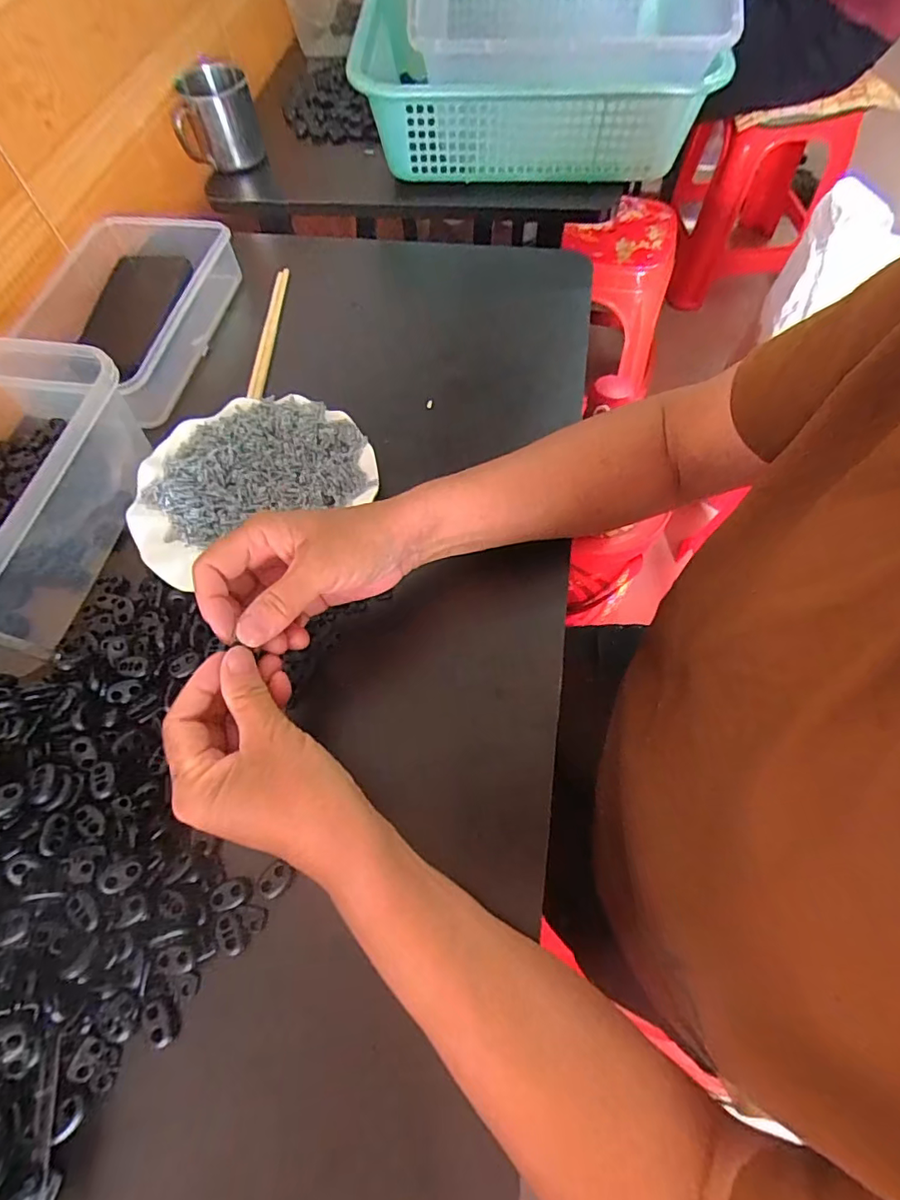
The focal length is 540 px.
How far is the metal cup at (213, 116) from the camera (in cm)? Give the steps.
Edges: (218, 60), (218, 173)
Physical size ≈ 13.8 cm
Size in the image = 173 - 60 = 113 px
Depth = focal length * physical size / size in the image = 540 * 13.8 / 113 = 65.9 cm
